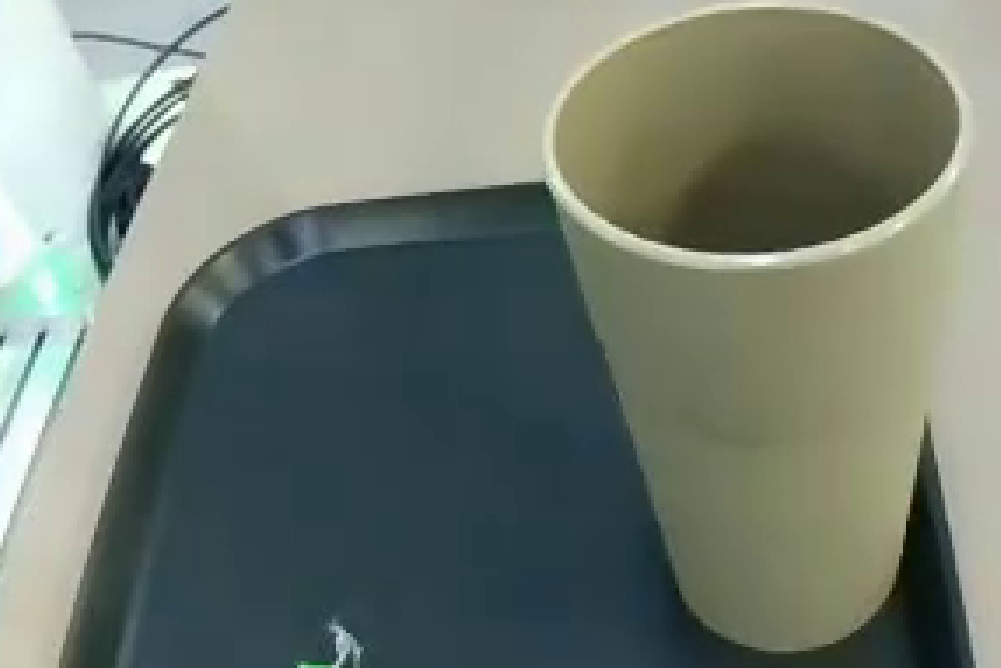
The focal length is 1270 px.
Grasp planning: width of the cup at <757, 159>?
About 70 mm, judging by the image.
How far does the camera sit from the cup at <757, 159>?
Estimated at 296 mm.
